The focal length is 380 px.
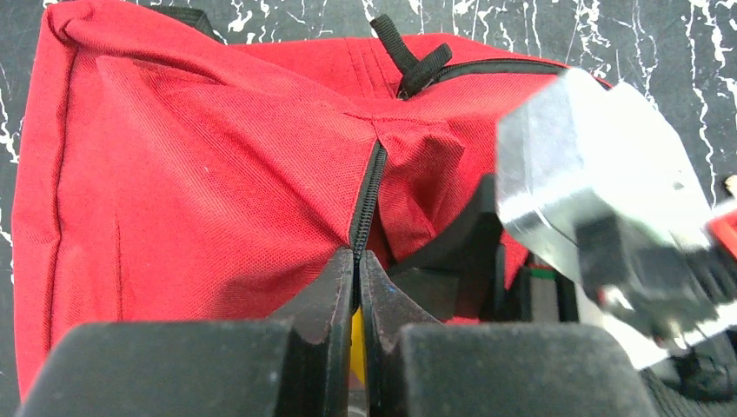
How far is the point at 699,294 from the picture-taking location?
75 millimetres

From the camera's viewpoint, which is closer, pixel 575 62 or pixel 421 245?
pixel 421 245

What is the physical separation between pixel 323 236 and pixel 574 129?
3.86 inches

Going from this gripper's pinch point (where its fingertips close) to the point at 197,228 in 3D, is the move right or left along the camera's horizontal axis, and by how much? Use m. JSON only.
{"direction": "left", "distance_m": 0.063}

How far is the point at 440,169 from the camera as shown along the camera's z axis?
0.588 ft

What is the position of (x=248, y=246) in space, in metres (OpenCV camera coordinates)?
(-0.043, 0.013, 0.143)

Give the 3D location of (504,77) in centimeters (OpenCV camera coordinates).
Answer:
(8.1, -7.6, 21.2)

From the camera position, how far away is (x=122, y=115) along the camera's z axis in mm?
161

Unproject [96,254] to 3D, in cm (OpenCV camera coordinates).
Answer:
(-14.0, 2.2, 19.6)

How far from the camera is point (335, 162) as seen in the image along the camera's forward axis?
15.4cm

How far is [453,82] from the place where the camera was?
8.24 inches

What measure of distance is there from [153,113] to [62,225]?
0.10m

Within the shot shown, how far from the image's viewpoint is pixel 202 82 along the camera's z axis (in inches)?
6.81

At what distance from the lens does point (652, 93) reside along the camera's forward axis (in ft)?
1.08

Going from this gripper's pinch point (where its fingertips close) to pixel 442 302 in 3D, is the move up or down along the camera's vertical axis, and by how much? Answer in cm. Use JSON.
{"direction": "down", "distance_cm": 2.8}

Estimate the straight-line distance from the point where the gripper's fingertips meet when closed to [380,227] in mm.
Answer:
37

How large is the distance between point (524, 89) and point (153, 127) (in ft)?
0.62

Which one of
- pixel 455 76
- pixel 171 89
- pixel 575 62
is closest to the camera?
pixel 171 89

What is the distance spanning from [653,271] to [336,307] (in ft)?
0.21

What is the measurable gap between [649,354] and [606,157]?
8.1cm

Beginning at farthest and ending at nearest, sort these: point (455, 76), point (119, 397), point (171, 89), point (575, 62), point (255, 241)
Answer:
point (575, 62), point (455, 76), point (171, 89), point (255, 241), point (119, 397)

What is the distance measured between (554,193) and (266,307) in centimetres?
12.6

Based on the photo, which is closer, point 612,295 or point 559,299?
point 612,295

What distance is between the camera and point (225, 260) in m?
0.15

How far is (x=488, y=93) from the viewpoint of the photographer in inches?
8.00

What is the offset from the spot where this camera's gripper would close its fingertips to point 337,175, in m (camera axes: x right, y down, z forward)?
(-0.007, -0.032, 0.001)

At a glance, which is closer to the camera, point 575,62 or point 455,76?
point 455,76
